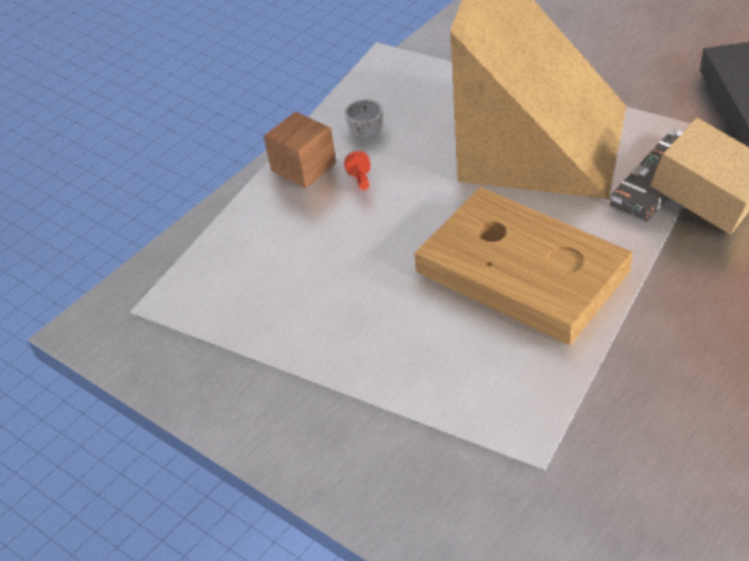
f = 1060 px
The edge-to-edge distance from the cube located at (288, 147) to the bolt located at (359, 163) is 15mm.
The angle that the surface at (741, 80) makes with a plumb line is 90°.
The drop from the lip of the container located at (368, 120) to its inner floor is 13mm.
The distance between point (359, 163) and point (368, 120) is 60mm.
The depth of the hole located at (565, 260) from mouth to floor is 3mm.
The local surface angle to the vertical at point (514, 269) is 90°.
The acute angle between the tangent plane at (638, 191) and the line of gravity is 90°.
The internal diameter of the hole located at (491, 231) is 25mm.
